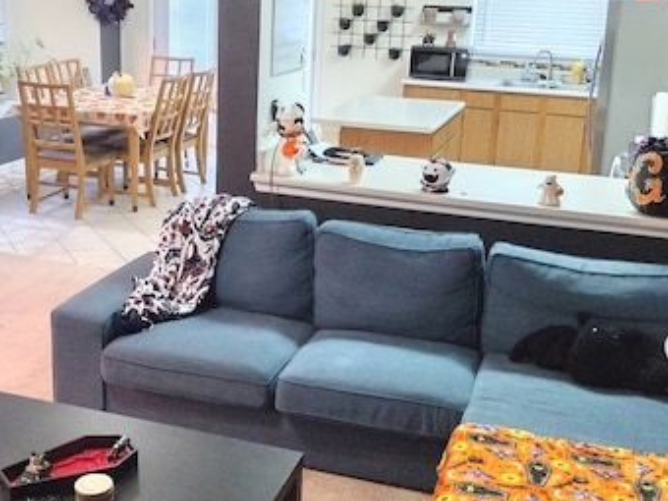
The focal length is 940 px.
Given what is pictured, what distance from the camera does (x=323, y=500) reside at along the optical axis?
299 cm

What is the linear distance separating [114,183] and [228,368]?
416 centimetres

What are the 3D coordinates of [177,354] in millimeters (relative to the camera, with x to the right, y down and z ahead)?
(-514, 342, 3085)

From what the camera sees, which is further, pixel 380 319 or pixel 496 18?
pixel 496 18

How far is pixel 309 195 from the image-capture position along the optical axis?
12.8ft

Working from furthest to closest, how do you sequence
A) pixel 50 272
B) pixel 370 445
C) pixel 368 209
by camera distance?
pixel 50 272
pixel 368 209
pixel 370 445

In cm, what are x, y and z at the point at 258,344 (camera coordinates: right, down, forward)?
(-26, 32, 317)

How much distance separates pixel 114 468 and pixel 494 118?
573 centimetres

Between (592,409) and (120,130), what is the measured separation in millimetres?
4684

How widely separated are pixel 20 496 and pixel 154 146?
465cm

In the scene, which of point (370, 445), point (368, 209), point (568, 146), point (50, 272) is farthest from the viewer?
point (568, 146)

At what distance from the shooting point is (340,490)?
3051 millimetres

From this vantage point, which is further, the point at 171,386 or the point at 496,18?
the point at 496,18

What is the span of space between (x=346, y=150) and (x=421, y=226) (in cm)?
74

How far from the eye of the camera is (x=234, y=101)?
13.0 feet

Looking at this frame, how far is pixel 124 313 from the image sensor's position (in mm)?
3248

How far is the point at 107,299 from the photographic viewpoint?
130 inches

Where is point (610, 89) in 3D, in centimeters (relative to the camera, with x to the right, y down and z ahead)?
(159, -93, 554)

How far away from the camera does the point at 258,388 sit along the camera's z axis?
118 inches

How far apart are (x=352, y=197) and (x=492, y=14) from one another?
450cm

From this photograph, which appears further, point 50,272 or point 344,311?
point 50,272

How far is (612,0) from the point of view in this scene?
217 inches

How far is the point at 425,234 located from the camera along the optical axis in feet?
11.3
